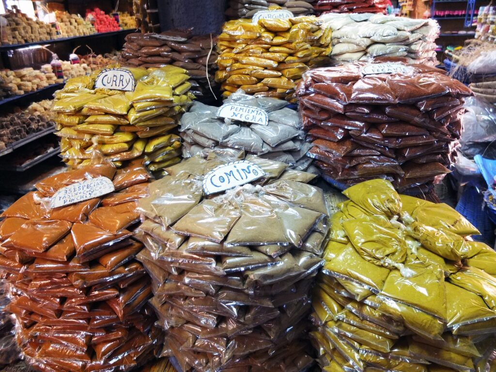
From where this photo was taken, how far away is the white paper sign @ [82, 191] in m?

1.154 m.

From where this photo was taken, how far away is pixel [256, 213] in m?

0.977 m.

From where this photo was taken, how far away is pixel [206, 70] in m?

1.615 m.

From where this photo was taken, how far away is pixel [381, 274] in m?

0.937 m.

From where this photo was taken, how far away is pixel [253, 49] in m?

1.451 m.

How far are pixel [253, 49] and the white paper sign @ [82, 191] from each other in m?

0.673 m.

